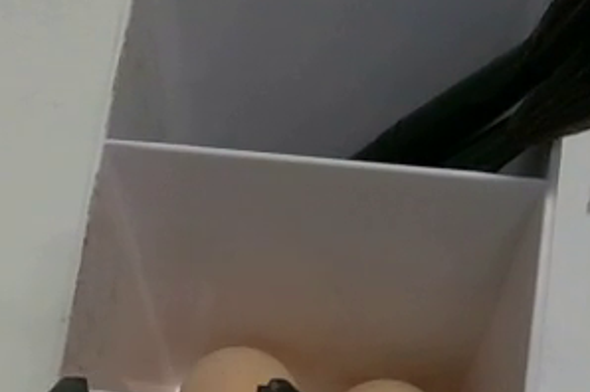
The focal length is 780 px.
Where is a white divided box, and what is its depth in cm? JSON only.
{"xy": [274, 56], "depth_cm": 19.7}
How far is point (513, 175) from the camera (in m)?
0.16
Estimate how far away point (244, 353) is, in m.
0.21
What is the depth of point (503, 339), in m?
0.17
